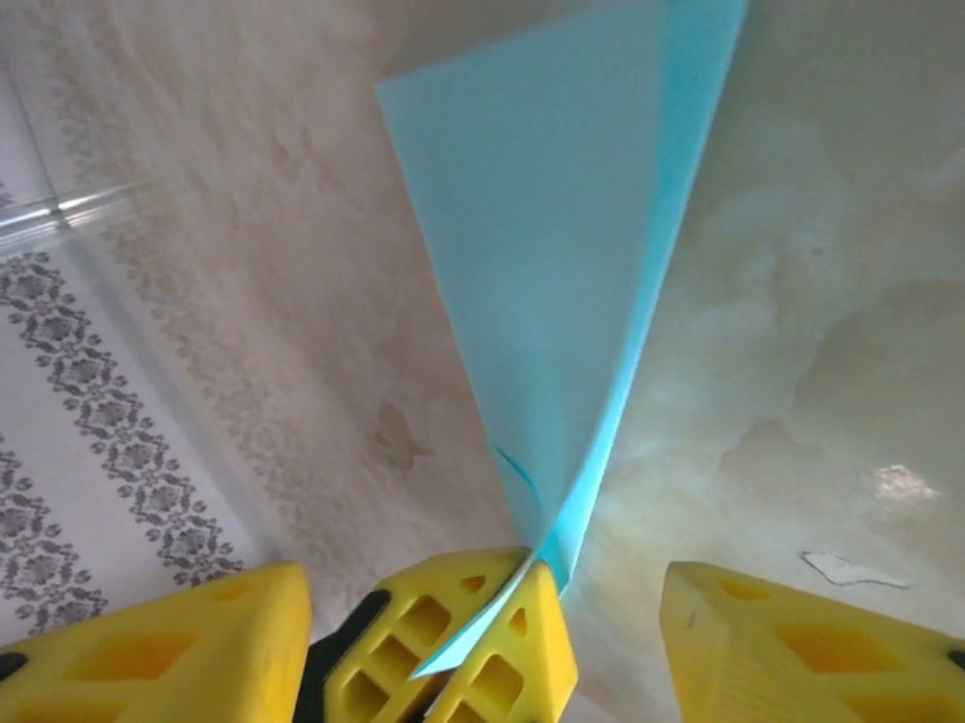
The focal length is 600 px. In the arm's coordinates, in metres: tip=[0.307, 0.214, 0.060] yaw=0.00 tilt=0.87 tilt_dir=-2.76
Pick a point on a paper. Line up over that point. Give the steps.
Paper: pixel (558, 271)
Going straight down, the gripper lands at: (673, 427)
Error right in the image ≈ -0.031 m
Error up in the image ≈ 0.024 m
Image right, in the arm's axes = (cos(yaw), sin(yaw)) = (cos(0.00), sin(0.00)) = (1.000, 0.000)
Image up, in the arm's axes = (-sin(yaw), cos(yaw)) = (0.000, 1.000)
Move = error right × image right + error up × image up = -0.031 × (1.000, 0.000) + 0.024 × (0.000, 1.000) = (-0.031, 0.024) m
Target = tip + move = (0.307, 0.214) + (-0.031, 0.024) = (0.276, 0.238) m
Distance to move = √((-0.031)² + 0.024²) = 0.039 m
Lined up before moving (within 0.02 m)? 0.039 ≥ 0.02, so no
